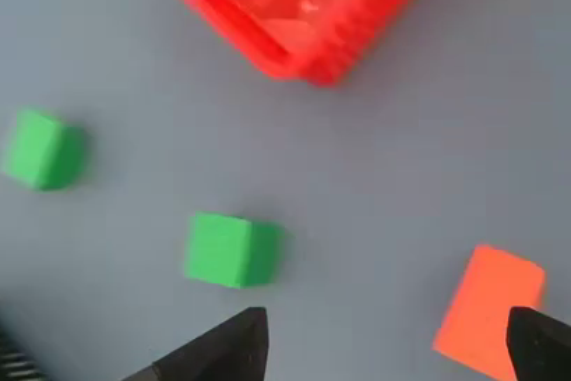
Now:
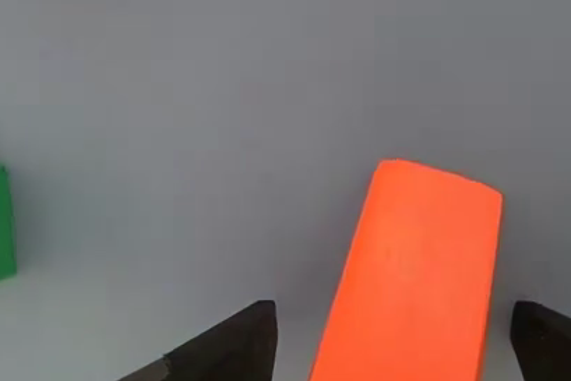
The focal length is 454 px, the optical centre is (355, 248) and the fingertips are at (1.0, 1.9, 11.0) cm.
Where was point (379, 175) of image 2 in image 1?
[474, 258]
